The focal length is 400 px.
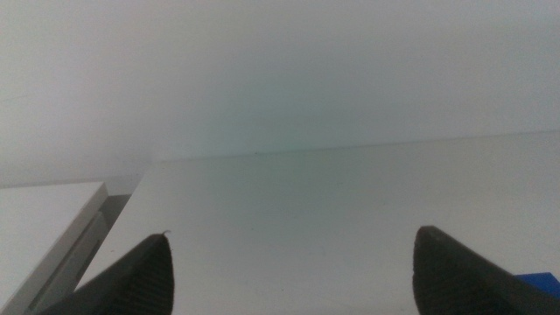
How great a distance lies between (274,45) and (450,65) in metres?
0.262

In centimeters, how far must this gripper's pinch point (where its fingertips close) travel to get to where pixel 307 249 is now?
30.8

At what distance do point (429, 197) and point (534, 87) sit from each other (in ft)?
0.916

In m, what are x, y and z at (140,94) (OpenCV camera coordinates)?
(-0.210, -0.096, 0.600)

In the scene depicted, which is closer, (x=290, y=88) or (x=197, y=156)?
(x=290, y=88)

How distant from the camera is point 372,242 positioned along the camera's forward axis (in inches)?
16.63

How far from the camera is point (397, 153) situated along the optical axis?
0.614 metres

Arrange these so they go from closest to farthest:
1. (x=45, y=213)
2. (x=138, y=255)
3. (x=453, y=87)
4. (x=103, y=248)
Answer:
(x=138, y=255) → (x=103, y=248) → (x=45, y=213) → (x=453, y=87)

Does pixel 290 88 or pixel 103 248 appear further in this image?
pixel 290 88

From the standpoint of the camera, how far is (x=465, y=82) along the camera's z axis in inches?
23.71

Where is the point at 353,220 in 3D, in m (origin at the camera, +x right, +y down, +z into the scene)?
(0.085, 0.074, 0.461)

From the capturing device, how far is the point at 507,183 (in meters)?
0.512

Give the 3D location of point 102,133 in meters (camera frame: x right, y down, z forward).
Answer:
(-0.278, -0.038, 0.627)

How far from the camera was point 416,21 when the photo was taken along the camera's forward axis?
0.561 m

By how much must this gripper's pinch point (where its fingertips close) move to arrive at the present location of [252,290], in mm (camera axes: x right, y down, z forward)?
(-29, 93, 254)

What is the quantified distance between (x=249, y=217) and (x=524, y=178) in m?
0.361

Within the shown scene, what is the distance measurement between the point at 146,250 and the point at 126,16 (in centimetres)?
52.9

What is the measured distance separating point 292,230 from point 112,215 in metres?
0.305

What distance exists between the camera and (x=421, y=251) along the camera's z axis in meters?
0.112

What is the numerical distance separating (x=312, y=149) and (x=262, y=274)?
0.964 ft

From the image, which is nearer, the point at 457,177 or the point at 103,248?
the point at 103,248

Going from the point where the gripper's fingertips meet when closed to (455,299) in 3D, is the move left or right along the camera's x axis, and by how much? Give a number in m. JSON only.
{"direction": "right", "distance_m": 0.038}

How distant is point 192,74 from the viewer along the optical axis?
0.589 metres

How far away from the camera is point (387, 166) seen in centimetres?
57.5

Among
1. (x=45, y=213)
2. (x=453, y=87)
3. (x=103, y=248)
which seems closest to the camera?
(x=103, y=248)

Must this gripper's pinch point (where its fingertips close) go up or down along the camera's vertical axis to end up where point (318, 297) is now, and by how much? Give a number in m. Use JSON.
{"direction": "down", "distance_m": 0.095}

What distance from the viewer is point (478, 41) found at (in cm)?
57.6
